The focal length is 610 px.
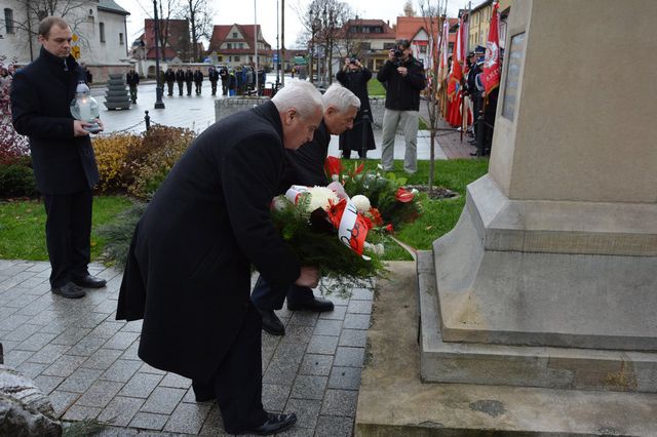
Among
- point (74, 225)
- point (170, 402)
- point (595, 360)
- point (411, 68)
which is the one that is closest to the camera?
point (595, 360)

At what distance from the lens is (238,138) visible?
257cm

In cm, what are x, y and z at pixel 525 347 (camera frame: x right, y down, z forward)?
(99, 65, 307)

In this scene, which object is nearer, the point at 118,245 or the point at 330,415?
the point at 330,415

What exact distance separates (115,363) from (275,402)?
1192 mm

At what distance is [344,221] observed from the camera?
289 cm

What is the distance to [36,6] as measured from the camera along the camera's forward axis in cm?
4728

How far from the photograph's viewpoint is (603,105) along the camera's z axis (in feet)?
9.99

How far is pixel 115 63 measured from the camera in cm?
6094

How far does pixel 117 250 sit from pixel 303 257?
3.68m

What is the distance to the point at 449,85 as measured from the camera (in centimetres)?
1844

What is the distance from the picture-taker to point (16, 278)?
5.64m

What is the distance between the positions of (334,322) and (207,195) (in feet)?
7.26

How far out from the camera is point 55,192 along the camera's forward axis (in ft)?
16.0

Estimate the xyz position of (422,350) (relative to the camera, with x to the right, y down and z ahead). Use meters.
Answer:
(0.48, 0.68, 3.13)

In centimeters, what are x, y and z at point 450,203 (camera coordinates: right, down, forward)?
(156, -19, 780)

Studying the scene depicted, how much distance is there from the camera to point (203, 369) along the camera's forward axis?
2.91 metres

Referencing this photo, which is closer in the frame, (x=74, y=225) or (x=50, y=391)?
(x=50, y=391)

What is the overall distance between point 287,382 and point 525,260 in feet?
5.29

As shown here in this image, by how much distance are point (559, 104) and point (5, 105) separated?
34.2 feet

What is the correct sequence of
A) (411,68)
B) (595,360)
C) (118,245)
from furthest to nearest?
(411,68) > (118,245) > (595,360)

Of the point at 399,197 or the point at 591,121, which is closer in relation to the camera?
the point at 591,121

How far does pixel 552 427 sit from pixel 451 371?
0.54 metres
